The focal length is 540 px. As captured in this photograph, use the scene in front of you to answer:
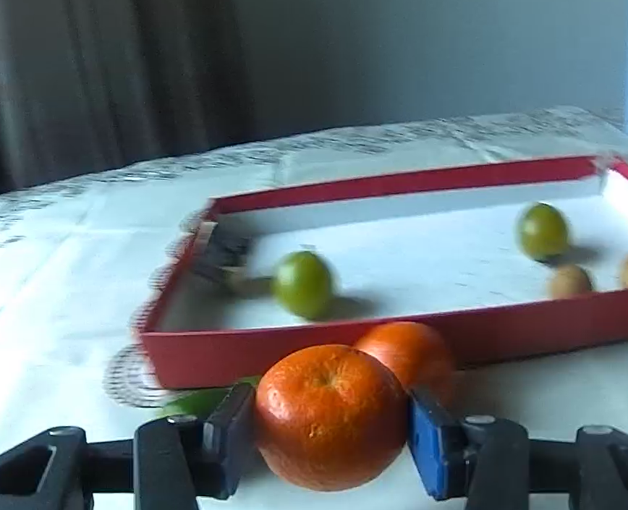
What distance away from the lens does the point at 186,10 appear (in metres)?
1.19

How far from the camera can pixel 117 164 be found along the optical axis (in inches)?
38.92

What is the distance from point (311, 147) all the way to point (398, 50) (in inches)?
28.02

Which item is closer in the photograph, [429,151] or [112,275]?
[112,275]

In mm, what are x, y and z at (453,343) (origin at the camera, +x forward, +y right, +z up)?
(229, 61, -39)

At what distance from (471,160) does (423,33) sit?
78.6 centimetres

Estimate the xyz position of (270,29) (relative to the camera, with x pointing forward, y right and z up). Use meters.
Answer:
(1.288, -0.114, 0.573)

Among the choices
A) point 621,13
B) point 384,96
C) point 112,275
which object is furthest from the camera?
point 384,96

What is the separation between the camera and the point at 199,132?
128.0 cm

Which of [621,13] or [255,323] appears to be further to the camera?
[621,13]

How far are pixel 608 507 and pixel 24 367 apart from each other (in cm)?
31.1

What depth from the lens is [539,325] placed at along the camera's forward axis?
22.5cm

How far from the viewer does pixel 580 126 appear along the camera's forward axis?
0.60 metres

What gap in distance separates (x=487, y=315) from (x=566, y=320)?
40 millimetres

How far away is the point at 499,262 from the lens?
321 millimetres

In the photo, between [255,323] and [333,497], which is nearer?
[333,497]

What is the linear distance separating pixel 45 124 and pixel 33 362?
67.1 cm

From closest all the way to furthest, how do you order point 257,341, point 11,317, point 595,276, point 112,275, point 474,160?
1. point 257,341
2. point 595,276
3. point 11,317
4. point 112,275
5. point 474,160

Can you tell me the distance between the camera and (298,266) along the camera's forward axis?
0.935 feet

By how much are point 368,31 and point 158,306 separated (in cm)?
111.1

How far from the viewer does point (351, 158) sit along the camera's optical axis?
56.9cm

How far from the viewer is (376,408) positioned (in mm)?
126

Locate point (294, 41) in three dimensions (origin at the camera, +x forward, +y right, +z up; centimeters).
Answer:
(127.9, -5.1, 53.4)
